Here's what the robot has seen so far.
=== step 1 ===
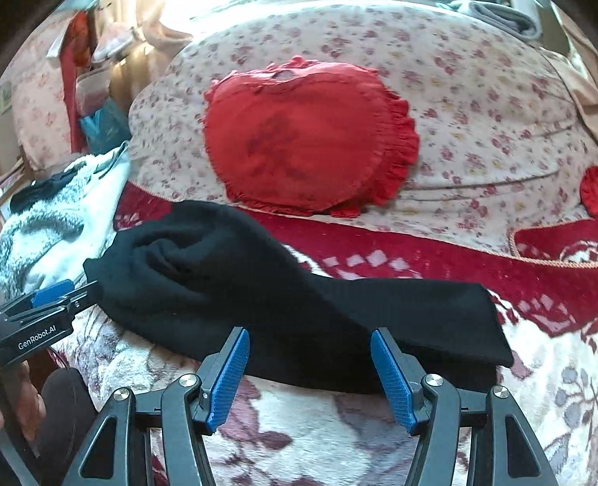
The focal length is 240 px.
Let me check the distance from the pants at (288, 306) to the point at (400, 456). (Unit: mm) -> 154 mm
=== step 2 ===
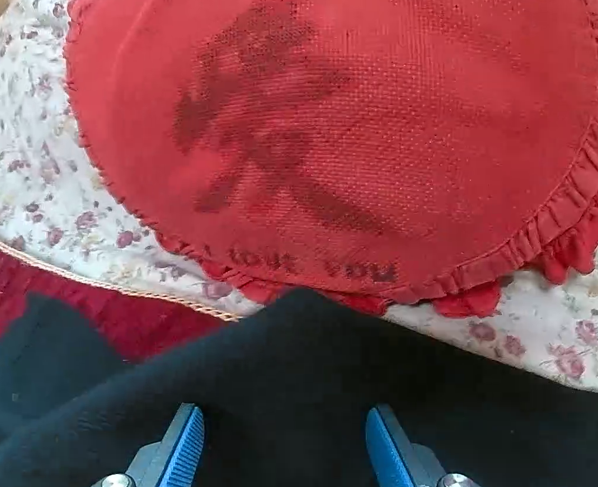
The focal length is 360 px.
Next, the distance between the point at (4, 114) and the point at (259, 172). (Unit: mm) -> 586 mm
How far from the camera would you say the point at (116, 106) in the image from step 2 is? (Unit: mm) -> 203 mm
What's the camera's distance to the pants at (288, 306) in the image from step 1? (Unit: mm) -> 182 mm
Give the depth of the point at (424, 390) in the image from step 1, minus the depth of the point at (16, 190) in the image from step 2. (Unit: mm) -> -328 mm
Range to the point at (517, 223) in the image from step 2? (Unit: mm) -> 171 mm
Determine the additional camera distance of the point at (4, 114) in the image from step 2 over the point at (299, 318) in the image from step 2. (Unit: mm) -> 326 mm
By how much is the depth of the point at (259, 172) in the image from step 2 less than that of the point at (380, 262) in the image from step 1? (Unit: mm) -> 90 mm
